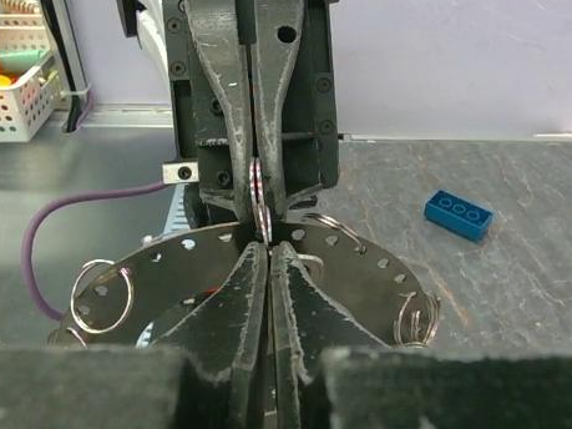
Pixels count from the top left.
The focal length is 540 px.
The spot at pixel (560, 337) is how far from the camera?
Options: 19.7 cm | 30.9 cm | 48.5 cm | 12.6 cm
48.5 cm

The spot at pixel (446, 9) is how far from the camera?
Options: 110.4 cm | 296.4 cm | 67.4 cm | 180.9 cm
67.4 cm

The spot at pixel (60, 131) is how far from the camera?
Options: 34.8 cm | 72.1 cm
72.1 cm

The spot at pixel (213, 171) is how far from the camera?
Options: 90.6 cm | 11.4 cm | 45.3 cm | 22.7 cm
22.7 cm

